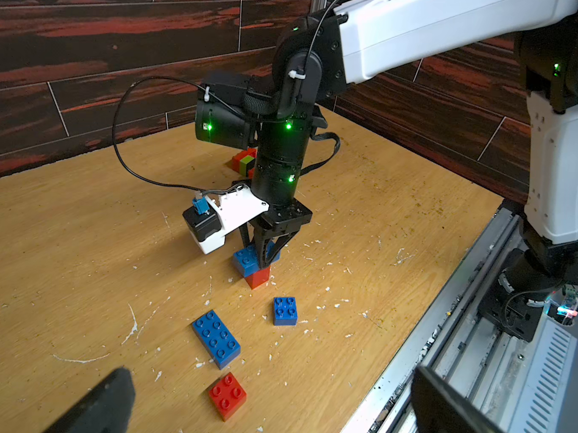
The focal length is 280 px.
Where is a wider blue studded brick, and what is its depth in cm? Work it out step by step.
Pixel: (223, 347)
Opposite edges: (201, 316), (232, 360)
Apparent size = sqrt((232 - 201)^2 + (360 - 316)^2) = 54 px
Real size: about 6.6 cm
Distance = focal length * real size / apparent size = 280 * 6.6 / 54 = 34.2 cm
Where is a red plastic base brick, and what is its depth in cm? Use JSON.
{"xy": [228, 396], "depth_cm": 31.8}
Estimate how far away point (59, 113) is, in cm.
56.9
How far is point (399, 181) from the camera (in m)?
0.684
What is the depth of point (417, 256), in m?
0.521
